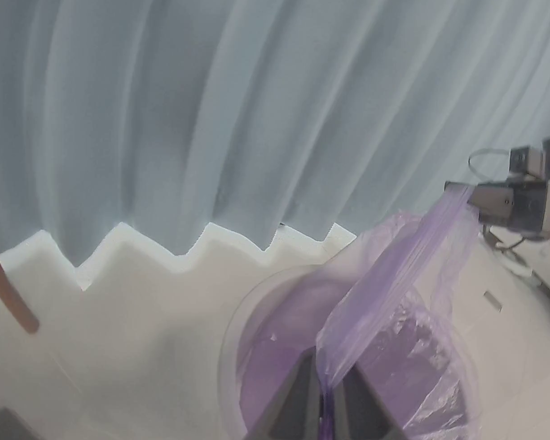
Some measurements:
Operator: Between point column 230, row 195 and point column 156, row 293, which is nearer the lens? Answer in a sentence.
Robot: Of point column 156, row 293 and point column 230, row 195, nearest the camera position is point column 156, row 293.
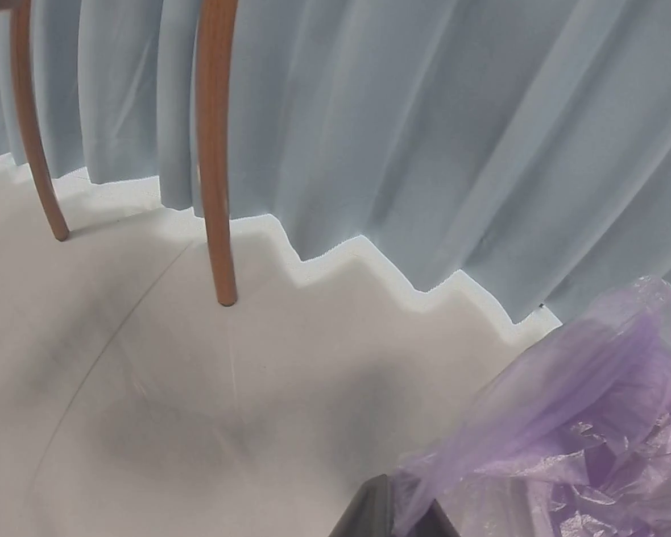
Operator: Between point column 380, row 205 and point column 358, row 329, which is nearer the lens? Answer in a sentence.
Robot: Of point column 358, row 329 and point column 380, row 205, nearest the camera position is point column 358, row 329.
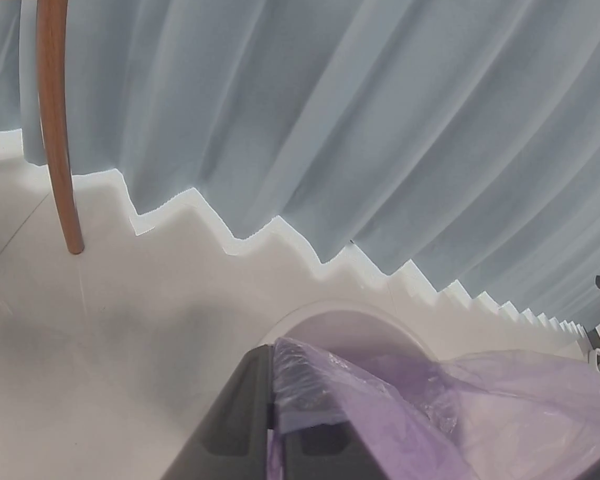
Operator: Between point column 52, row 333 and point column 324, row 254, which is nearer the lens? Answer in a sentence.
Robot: Of point column 324, row 254 and point column 52, row 333, nearest the camera position is point column 52, row 333.
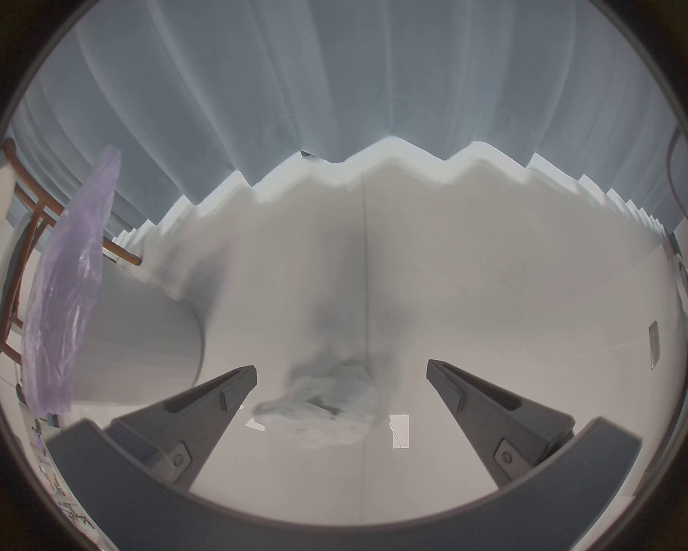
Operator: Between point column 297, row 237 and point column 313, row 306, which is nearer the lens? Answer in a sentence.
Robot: Of point column 313, row 306 and point column 297, row 237, nearest the camera position is point column 313, row 306.
